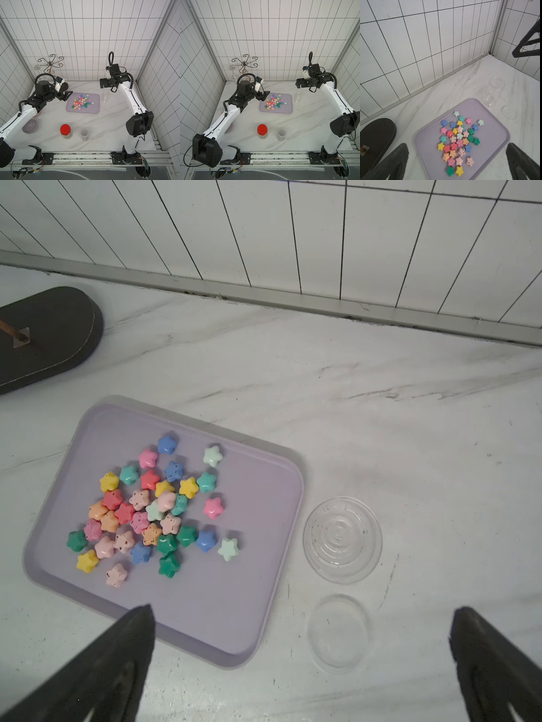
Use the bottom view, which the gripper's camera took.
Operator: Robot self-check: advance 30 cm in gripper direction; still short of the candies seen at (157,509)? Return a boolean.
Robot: false
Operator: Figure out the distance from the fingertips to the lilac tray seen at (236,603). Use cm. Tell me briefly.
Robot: I estimate 28.3 cm.
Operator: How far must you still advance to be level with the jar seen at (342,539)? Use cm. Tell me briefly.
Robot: About 21.0 cm, forward only.
